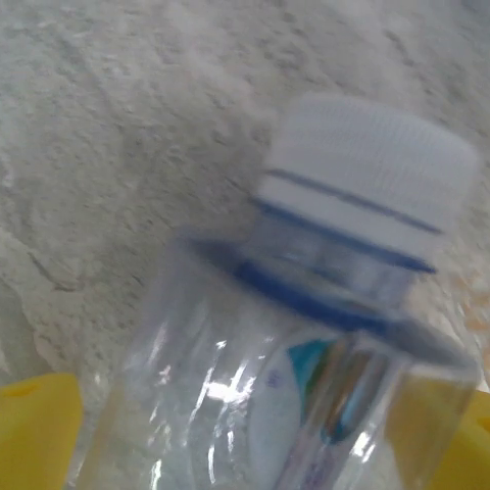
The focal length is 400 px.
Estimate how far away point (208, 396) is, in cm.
8.7
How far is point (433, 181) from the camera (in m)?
0.095
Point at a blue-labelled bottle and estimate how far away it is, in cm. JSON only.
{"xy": [280, 370], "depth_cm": 8.3}
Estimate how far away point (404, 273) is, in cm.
9.9
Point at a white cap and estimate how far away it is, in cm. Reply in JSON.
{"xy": [366, 170], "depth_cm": 9.0}
